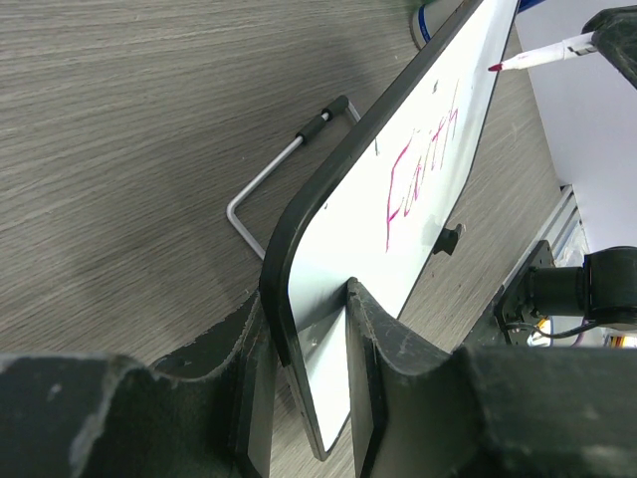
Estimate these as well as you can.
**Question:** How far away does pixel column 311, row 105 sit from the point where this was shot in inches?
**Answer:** 11.7

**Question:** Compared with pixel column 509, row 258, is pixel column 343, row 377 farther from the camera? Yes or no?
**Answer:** No.

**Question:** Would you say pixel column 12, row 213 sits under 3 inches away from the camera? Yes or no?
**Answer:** No.

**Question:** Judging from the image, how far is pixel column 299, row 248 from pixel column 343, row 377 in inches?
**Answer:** 4.7

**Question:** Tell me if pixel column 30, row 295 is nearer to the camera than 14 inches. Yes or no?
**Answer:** Yes.

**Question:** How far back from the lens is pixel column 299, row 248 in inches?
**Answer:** 3.8

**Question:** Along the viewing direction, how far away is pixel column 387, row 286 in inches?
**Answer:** 8.6

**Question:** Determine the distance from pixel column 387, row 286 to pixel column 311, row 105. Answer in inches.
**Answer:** 6.2

